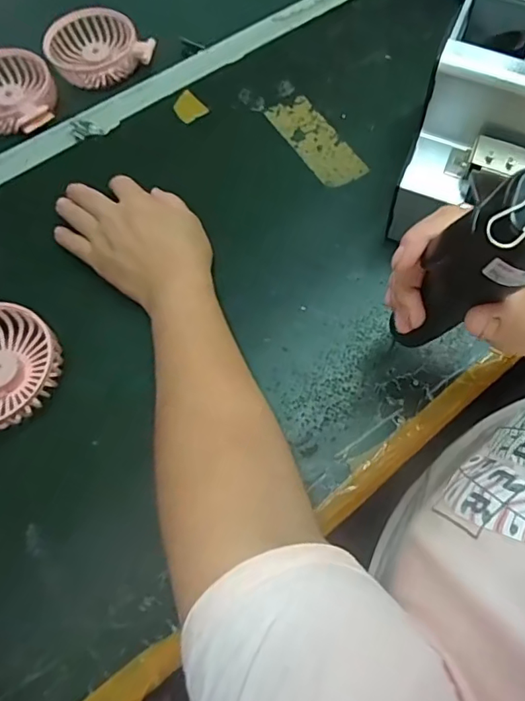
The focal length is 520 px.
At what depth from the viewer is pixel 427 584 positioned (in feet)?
0.86

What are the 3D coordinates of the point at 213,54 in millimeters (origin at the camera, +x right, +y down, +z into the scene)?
(-45, -311, 519)

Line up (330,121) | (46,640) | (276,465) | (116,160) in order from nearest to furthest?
(276,465) < (46,640) < (330,121) < (116,160)

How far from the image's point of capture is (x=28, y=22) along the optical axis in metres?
0.74

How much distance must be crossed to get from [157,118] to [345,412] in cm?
43.4

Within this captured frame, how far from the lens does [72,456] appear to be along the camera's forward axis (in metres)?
0.41

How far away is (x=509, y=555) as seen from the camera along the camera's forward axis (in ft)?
0.77

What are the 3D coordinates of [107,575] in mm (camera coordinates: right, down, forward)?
(-93, 141, 383)

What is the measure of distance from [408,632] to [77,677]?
22.8 cm

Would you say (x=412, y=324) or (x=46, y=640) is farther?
(x=46, y=640)

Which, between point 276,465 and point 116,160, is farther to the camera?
point 116,160

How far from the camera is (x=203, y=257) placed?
41.2 cm

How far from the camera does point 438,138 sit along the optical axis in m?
0.36

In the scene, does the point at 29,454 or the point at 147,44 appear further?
the point at 147,44

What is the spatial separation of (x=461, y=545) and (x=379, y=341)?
18.4 centimetres

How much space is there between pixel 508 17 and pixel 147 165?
1.434 feet

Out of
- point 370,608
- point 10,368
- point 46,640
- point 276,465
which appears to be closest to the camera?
point 370,608

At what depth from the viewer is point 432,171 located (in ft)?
1.17

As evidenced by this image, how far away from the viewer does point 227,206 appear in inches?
26.49

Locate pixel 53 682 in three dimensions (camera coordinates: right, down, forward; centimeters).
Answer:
(-11.8, 19.4, 36.9)

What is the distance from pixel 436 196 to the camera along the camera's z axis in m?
0.35

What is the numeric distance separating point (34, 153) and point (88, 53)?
0.441 ft

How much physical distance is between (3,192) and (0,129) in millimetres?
91
